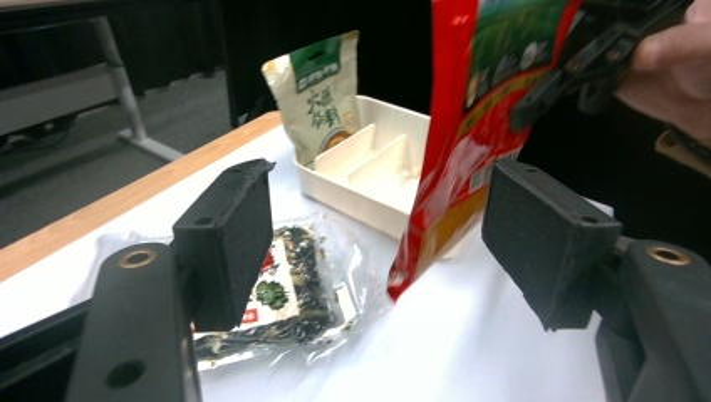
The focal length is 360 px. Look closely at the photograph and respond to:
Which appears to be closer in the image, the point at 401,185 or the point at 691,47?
the point at 691,47

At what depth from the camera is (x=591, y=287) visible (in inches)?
3.03

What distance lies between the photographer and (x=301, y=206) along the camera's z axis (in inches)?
17.70

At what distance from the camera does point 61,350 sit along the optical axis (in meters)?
0.060

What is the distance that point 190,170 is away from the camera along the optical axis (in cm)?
52.2

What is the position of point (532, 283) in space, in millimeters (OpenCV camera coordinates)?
(43, 20, 88)

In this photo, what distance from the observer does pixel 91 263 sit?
0.359 meters

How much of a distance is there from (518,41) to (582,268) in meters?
0.164

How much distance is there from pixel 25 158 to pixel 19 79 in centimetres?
34.4

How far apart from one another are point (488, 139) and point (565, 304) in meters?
0.162

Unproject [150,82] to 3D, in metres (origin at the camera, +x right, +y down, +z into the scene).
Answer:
(-1.230, -0.711, 2.179)

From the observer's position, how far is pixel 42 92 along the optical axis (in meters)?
1.373

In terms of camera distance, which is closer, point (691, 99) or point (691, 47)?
point (691, 47)

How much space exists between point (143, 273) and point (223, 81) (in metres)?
2.691

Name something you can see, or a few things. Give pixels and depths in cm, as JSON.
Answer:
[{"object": "seaweed packet", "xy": [285, 293], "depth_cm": 32.5}, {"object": "tray", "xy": [378, 158], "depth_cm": 44.7}, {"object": "pouch", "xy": [319, 92], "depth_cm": 43.3}, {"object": "red bag", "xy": [470, 126], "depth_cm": 20.1}]

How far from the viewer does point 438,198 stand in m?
0.212

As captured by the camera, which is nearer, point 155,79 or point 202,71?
point 155,79

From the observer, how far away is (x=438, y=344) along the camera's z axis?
1.035 feet
